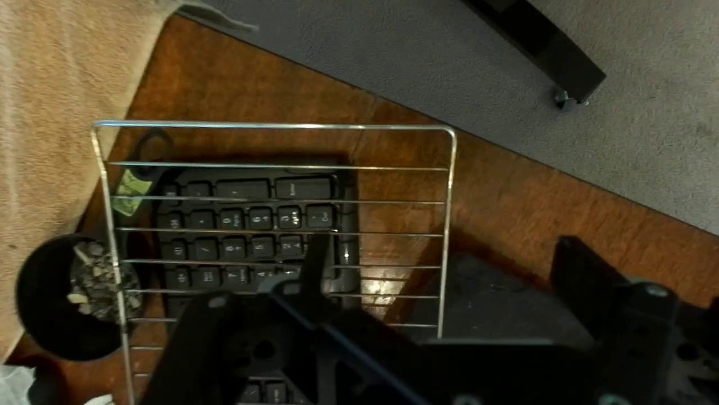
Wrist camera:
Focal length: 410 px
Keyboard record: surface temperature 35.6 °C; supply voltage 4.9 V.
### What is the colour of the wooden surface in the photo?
The wooden surface is reddish-brown.

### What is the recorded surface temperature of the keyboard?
The recorded surface temperature of the keyboard is 35.6 °C.

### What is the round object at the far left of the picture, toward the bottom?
It is a dark, round container holding small, pale, chunky pieces.

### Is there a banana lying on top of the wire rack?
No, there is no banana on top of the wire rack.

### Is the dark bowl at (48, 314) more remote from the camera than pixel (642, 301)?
Yes

